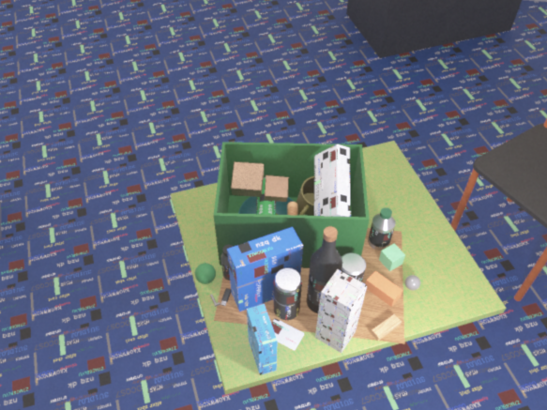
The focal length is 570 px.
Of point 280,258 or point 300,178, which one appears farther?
point 300,178

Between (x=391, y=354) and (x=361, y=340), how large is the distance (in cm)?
84.5

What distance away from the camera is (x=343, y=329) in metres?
1.306

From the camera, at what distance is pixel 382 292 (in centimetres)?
146.7

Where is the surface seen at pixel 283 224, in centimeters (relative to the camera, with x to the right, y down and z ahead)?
(2.5, 4.9, 140.8)

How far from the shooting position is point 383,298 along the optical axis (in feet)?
4.864

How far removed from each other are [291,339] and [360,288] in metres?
0.264

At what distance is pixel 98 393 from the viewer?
6.809 feet

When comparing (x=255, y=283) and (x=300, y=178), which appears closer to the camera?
(x=255, y=283)

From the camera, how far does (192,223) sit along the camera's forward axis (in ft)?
5.415

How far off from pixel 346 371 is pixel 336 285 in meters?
1.003

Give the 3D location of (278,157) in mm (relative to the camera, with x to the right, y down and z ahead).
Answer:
(13, -133, 1584)

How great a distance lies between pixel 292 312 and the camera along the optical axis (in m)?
1.419

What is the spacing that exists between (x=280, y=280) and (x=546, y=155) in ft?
4.628

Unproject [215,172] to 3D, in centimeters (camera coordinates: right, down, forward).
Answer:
(-29.0, -16.3, 280.7)

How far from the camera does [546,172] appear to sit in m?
2.182

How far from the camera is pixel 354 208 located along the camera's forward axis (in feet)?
5.309

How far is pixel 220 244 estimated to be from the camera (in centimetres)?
148.1

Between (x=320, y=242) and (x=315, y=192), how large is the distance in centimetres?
12.9

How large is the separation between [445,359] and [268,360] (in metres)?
1.122
